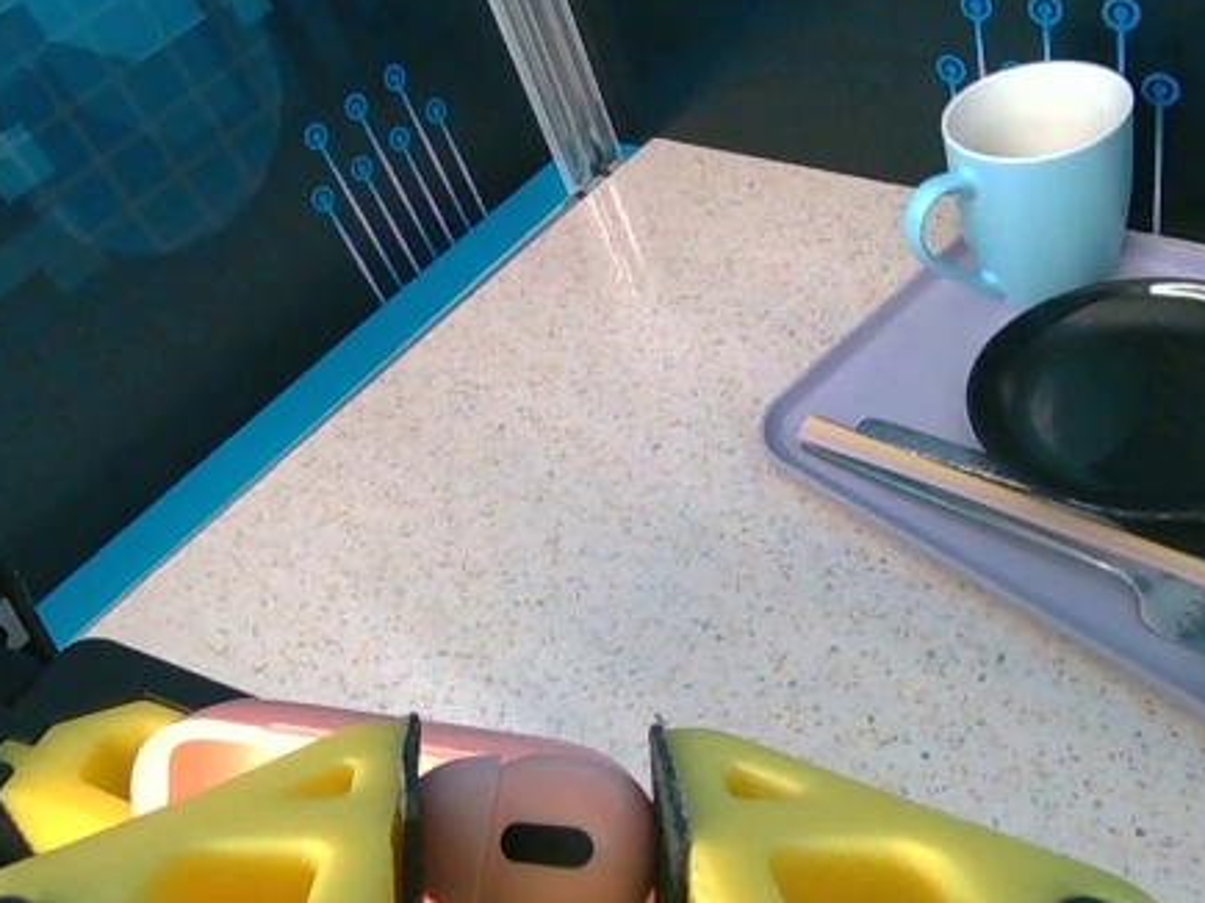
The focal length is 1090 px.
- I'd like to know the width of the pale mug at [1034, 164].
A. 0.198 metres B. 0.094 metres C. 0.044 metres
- B
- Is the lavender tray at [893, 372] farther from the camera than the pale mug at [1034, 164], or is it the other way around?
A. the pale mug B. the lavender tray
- B
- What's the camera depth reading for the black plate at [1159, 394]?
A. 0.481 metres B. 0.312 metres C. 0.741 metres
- A
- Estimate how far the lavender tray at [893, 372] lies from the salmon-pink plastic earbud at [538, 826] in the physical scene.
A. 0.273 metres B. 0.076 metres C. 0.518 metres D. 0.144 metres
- C
